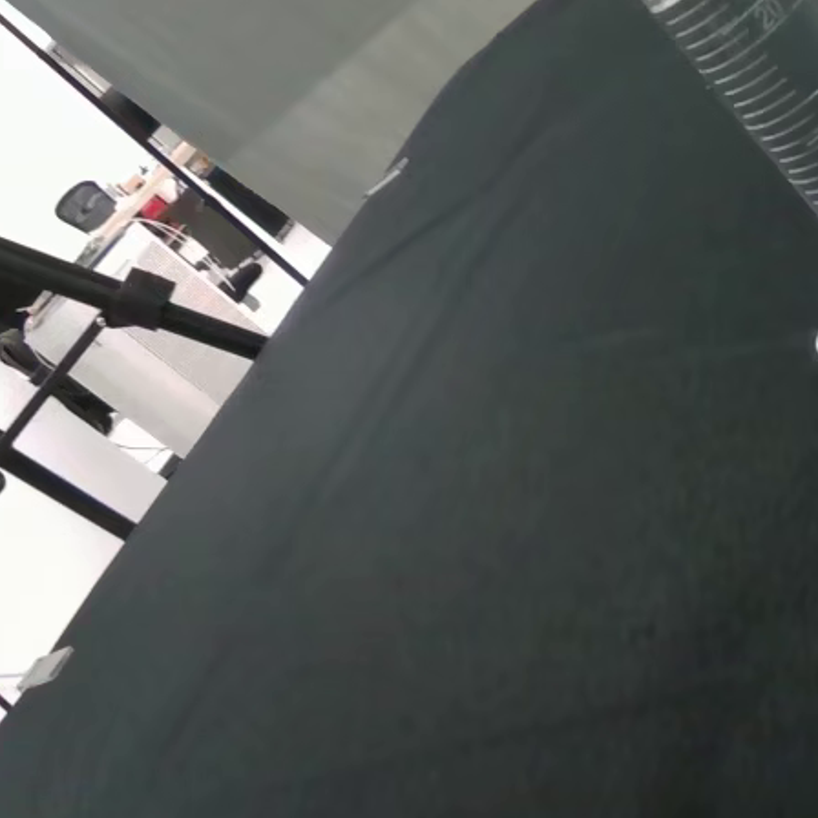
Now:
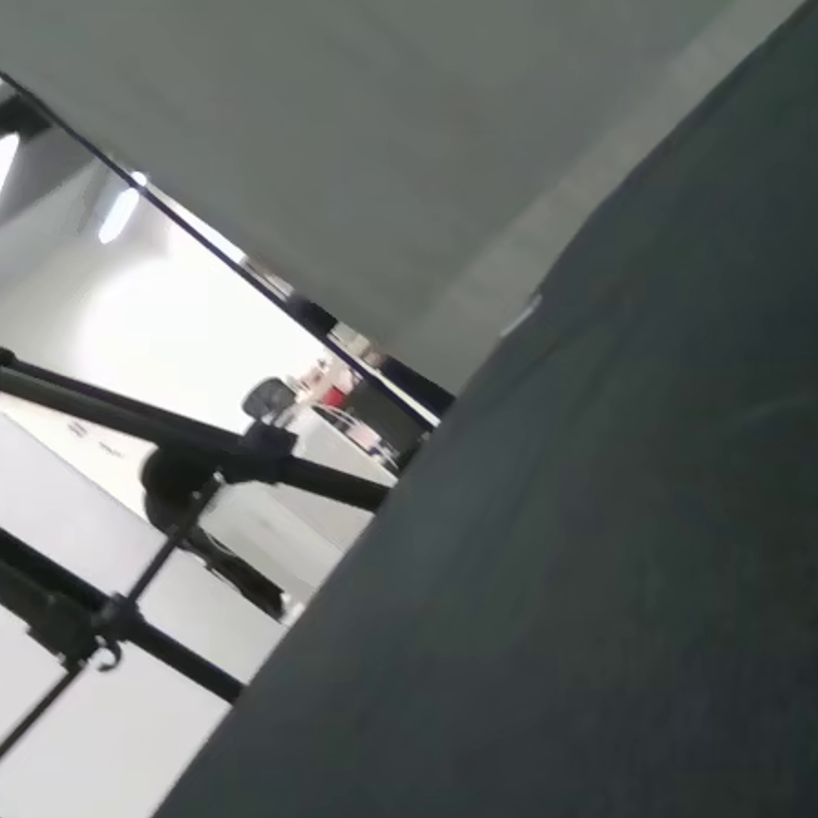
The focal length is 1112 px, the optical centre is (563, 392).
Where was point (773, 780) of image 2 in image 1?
[611, 599]
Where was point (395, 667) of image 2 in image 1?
[308, 509]
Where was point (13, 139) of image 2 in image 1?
out of view
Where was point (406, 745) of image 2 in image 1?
[332, 571]
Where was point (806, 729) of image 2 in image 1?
[632, 569]
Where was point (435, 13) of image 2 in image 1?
out of view
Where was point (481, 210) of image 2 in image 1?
[326, 31]
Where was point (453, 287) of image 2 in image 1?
[295, 108]
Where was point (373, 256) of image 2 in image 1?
[209, 70]
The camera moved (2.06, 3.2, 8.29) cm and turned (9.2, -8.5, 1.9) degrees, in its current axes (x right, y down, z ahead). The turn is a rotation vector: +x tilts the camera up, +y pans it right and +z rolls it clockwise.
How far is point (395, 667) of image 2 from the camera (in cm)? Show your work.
In image 1: (308, 509)
Lens distortion: small
With the camera's turn undone = (308, 509) rotated by (-9.2, 8.5, -1.9) degrees = (479, 696)
Parallax in x = 479 - 395 = 84 px
Pixels from centre = 479 - 563 = -84 px
Depth = (focal length * move right - pixels from centre * move ahead) / parallax = (1112 * 2.06 - (-84) * 8.29) / 84 = (2290.72 - (-696.36)) / 84 = 2987.08 / 84 = 35.6 cm
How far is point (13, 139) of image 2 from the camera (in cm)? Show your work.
In image 1: out of view, so can't triangulate
Depth ~ 654.7 cm
